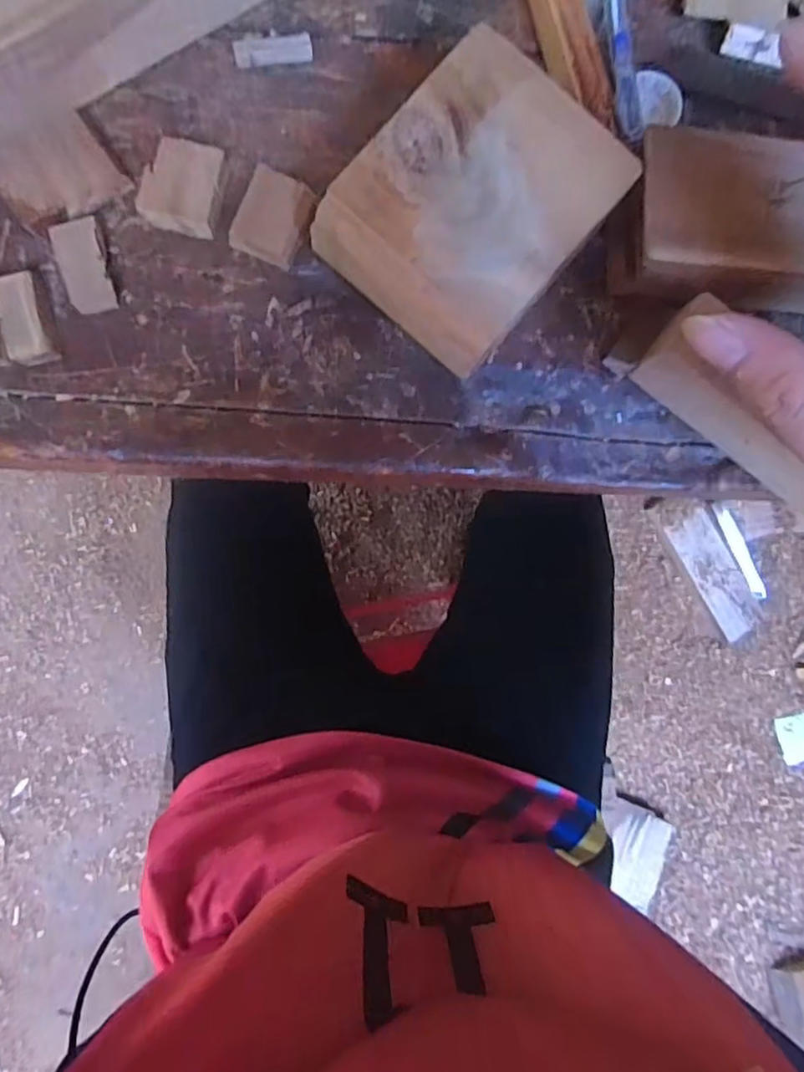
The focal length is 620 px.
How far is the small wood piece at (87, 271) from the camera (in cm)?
25.0
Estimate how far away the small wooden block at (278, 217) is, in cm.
25.9
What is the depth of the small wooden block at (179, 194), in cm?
25.7
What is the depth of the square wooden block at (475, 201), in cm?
25.3
